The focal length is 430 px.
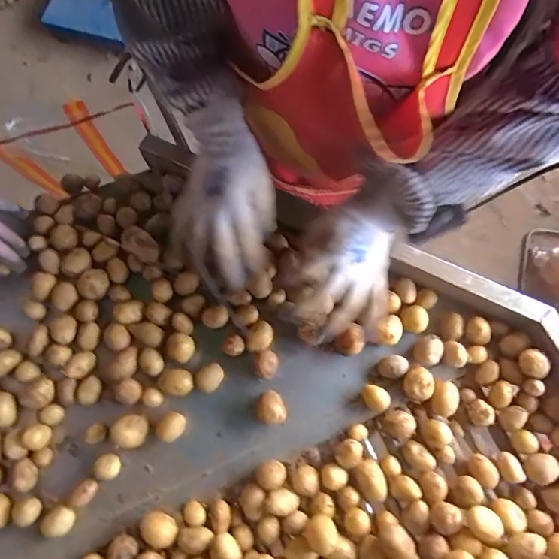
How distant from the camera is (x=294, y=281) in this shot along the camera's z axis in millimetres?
551

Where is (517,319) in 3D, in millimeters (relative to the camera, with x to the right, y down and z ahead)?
(289, 49, 524)

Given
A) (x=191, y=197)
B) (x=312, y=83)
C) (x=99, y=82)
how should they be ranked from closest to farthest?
(x=312, y=83) < (x=191, y=197) < (x=99, y=82)

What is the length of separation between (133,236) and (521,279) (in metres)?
1.260

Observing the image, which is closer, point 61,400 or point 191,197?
point 191,197

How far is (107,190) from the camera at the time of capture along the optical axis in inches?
23.32

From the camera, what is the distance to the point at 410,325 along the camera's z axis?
1.734ft

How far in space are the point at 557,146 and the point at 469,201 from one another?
99mm

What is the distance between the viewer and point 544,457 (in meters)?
0.488

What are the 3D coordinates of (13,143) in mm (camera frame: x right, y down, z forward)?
(-421, -216, 683)

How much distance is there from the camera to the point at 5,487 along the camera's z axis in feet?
1.640

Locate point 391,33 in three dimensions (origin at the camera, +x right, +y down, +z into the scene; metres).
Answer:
(0.073, -0.161, 0.282)

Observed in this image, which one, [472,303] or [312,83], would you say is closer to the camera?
[312,83]

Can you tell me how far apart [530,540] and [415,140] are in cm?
42.2

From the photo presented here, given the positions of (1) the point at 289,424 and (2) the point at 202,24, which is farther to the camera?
(1) the point at 289,424

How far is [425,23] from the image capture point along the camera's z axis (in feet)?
0.909

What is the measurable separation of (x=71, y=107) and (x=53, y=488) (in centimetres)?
55.7

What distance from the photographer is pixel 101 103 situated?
150.4cm

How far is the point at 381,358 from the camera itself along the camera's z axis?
21.26 inches

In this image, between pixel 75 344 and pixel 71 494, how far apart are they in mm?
169

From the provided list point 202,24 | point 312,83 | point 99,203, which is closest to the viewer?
point 312,83

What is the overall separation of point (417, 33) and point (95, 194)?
45.5 cm

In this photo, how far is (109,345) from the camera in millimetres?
541
